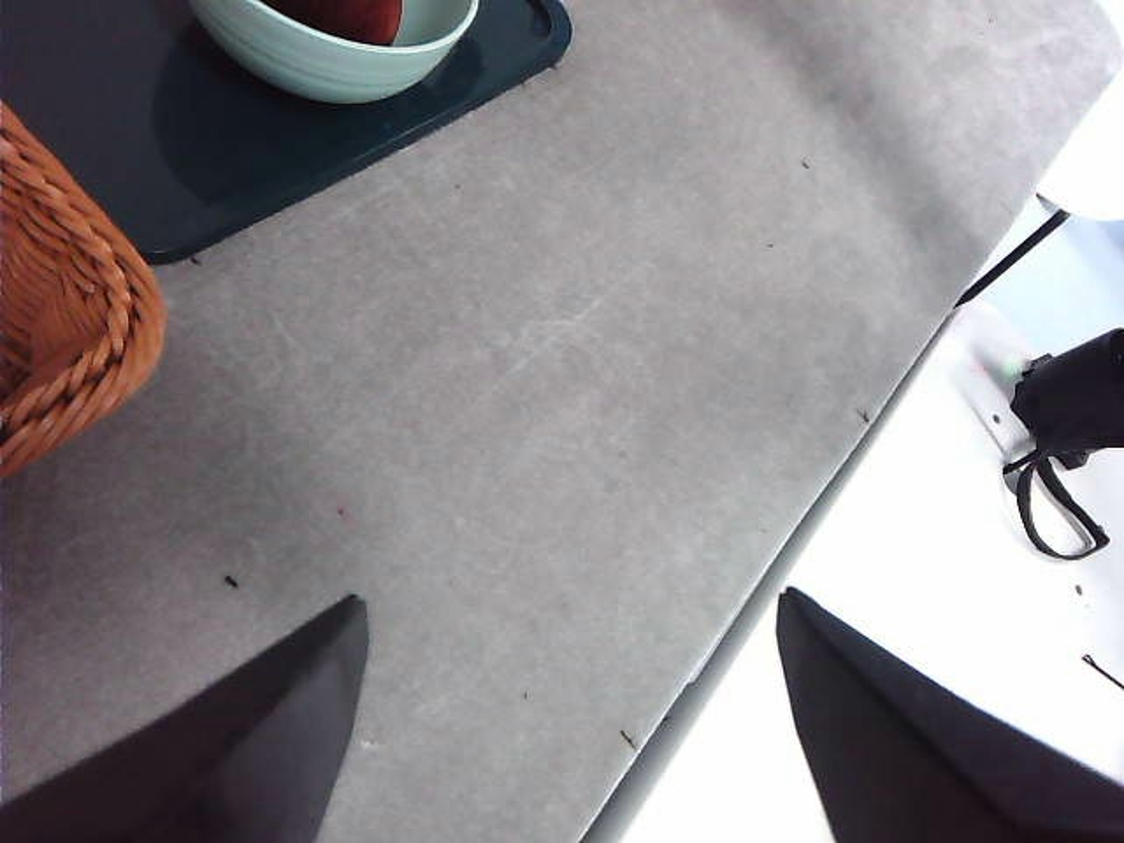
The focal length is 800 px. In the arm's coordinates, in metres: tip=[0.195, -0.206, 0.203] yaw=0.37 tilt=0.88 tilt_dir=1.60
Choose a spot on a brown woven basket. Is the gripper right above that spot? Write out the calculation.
Brown woven basket: pixel (83, 315)
Spot straight below the gripper: (380, 725)
Gap right in the picture: about -0.106 m
Gap up in the picture: about 0.103 m
Picture right, in the arm's axes = (cos(yaw), sin(yaw)) = (cos(0.37), sin(0.37)) = (0.932, 0.362)
Picture up, in the arm's axes = (-sin(yaw), cos(yaw)) = (-0.362, 0.932)
Move = gap right * picture right + gap up * picture up = -0.106 * (0.932, 0.362) + 0.103 * (-0.362, 0.932) = (-0.136, 0.058) m
New position = tip + move = (0.195, -0.206) + (-0.136, 0.058) = (0.059, -0.148) m
Length of the move = sqrt((-0.136)^2 + 0.058^2) = 0.148 m
Lined up (within 0.02 m)? 0.148 >= 0.02, so no
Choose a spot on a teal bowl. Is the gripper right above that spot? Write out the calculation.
Teal bowl: pixel (302, 60)
Spot straight below the gripper: (380, 725)
Gap right in the picture: about -0.062 m
Gap up in the picture: about 0.217 m
Picture right, in the arm's axes = (cos(yaw), sin(yaw)) = (cos(0.37), sin(0.37)) = (0.932, 0.362)
Picture up, in the arm's axes = (-sin(yaw), cos(yaw)) = (-0.362, 0.932)
Move = gap right * picture right + gap up * picture up = -0.062 * (0.932, 0.362) + 0.217 * (-0.362, 0.932) = (-0.136, 0.180) m
New position = tip + move = (0.195, -0.206) + (-0.136, 0.180) = (0.059, -0.026) m
Length of the move = sqrt((-0.136)^2 + 0.180^2) = 0.226 m
Lined up (within 0.02 m)? 0.226 >= 0.02, so no
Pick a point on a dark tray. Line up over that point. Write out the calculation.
Dark tray: pixel (188, 150)
Spot straight below the gripper: (380, 725)
Gap right in the picture: about -0.098 m
Gap up in the picture: about 0.205 m
Picture right, in the arm's axes = (cos(yaw), sin(yaw)) = (cos(0.37), sin(0.37)) = (0.932, 0.362)
Picture up, in the arm's axes = (-sin(yaw), cos(yaw)) = (-0.362, 0.932)
Move = gap right * picture right + gap up * picture up = -0.098 * (0.932, 0.362) + 0.205 * (-0.362, 0.932) = (-0.166, 0.156) m
New position = tip + move = (0.195, -0.206) + (-0.166, 0.156) = (0.029, -0.050) m
Length of the move = sqrt((-0.166)^2 + 0.156^2) = 0.228 m
Lined up before moving (within 0.02 m)? 0.228 >= 0.02, so no
